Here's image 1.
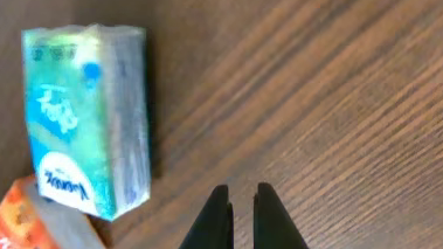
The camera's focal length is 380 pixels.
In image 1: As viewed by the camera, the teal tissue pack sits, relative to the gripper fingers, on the left.
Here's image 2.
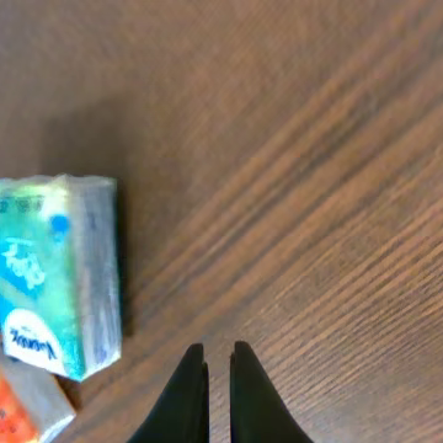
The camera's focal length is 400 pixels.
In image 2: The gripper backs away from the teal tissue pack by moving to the right.
